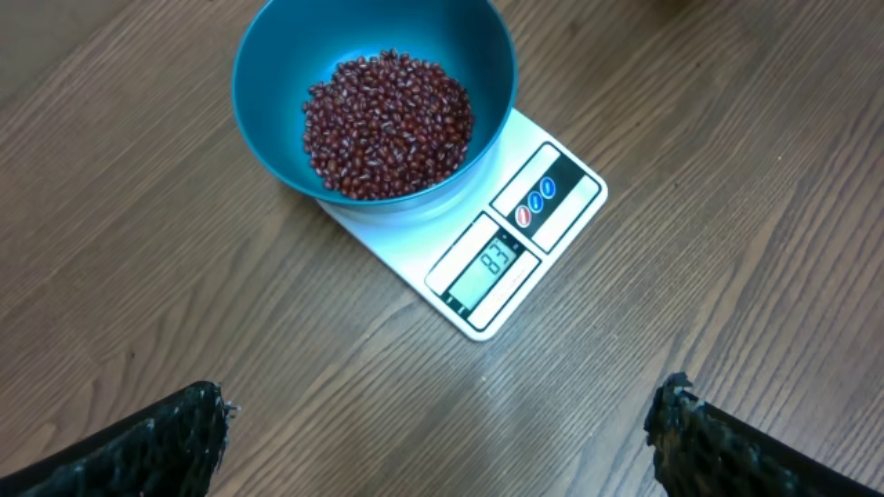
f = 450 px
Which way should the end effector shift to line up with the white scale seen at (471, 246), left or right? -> right
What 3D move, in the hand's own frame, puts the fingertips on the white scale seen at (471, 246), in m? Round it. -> right 0.02 m, down 0.06 m, forward 0.21 m
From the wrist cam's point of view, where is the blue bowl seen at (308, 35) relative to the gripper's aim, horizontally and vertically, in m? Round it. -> left 0.09 m, up 0.07 m
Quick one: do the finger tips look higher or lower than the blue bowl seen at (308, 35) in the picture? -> lower
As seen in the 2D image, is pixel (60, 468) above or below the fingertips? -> below
